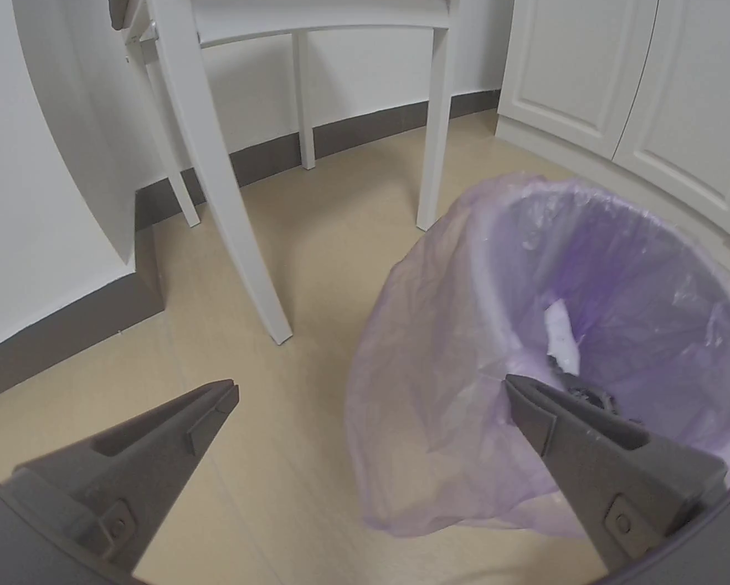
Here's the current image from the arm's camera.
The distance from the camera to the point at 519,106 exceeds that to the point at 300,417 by 37.4cm.
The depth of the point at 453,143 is 80.1cm.
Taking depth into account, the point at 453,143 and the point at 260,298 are 79.0cm apart.
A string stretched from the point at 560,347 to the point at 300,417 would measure 28.7cm.
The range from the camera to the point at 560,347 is 24.6cm.
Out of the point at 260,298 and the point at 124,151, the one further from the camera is the point at 124,151.
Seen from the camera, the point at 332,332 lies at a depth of 39.8cm.
